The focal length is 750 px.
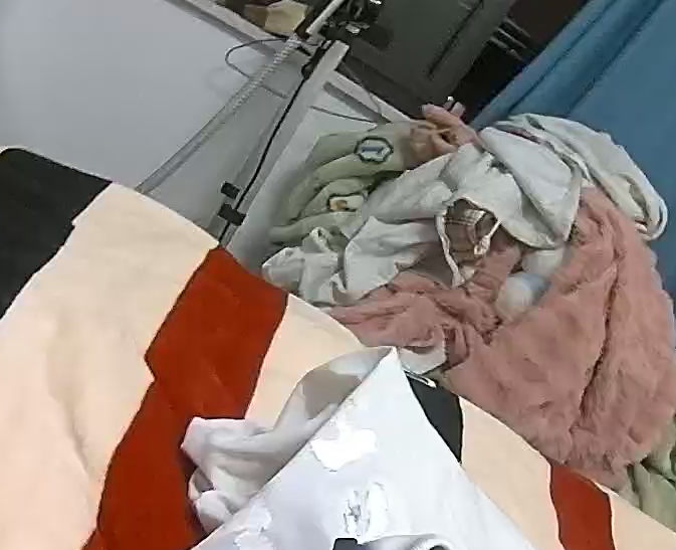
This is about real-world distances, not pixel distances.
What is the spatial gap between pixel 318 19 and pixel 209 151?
0.370 m

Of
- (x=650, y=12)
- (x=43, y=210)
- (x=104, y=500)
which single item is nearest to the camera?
(x=104, y=500)

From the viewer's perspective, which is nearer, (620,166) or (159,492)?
(159,492)

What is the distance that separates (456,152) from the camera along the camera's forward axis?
4.497 ft

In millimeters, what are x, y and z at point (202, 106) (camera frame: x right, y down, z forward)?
(-311, -390, 1670)

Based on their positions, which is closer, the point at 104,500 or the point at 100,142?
the point at 104,500

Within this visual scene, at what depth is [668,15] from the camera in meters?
1.619

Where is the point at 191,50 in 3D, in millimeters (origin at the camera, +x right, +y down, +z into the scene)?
(-339, -521, 1651)

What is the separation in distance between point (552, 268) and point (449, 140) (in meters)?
0.328

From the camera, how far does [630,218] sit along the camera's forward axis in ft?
4.538

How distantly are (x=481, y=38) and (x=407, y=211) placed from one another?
714 millimetres

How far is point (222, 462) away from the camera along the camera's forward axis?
0.358 metres

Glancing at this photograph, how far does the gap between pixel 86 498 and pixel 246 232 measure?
1319mm

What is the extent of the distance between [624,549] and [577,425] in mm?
641

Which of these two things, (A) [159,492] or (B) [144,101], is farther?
(B) [144,101]

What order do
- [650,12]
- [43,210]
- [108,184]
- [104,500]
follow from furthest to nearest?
[650,12] → [108,184] → [43,210] → [104,500]

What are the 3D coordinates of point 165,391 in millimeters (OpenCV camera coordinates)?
(-100, 65, 419)

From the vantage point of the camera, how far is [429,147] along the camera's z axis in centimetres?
140.7

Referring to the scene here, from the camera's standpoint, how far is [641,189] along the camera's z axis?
1.426 m

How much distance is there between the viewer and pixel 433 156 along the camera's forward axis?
1.402m

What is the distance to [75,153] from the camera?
167.8cm

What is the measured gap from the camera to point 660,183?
175.9 centimetres

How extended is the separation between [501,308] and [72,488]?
1062mm
